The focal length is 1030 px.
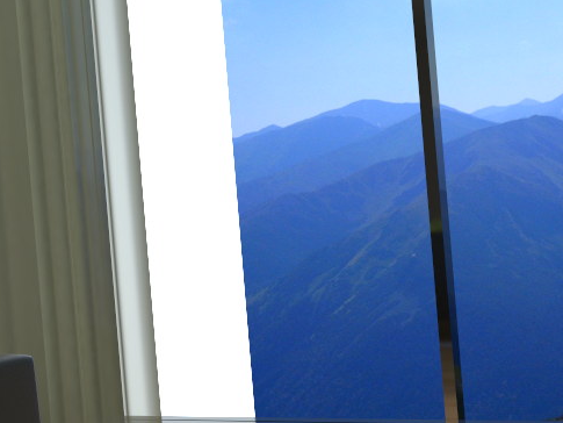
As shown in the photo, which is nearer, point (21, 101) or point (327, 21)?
point (21, 101)

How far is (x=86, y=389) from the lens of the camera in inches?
154

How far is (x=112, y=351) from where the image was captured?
12.8ft

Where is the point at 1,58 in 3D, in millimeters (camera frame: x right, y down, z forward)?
(-1110, -607, 4021)

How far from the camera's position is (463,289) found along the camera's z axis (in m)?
9.65

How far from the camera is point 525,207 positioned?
9.50 m

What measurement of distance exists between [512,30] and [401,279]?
247cm

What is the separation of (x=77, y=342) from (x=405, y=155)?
621 centimetres

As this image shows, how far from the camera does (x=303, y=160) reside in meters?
9.76

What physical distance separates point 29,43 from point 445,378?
2.03 metres

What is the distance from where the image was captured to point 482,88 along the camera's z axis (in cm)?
958

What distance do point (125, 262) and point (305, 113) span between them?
6088 mm

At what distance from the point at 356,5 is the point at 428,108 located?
6396 mm

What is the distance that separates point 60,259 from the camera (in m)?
3.96

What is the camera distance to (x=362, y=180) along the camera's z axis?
9771 millimetres

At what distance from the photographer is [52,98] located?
3967 millimetres

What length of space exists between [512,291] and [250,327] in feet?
7.92

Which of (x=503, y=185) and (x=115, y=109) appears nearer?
(x=115, y=109)

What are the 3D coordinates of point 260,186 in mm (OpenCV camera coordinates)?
(-200, -234, 9690)

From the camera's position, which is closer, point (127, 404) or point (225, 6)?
point (127, 404)

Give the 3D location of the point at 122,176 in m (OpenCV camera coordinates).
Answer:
(-0.60, -0.13, 3.84)
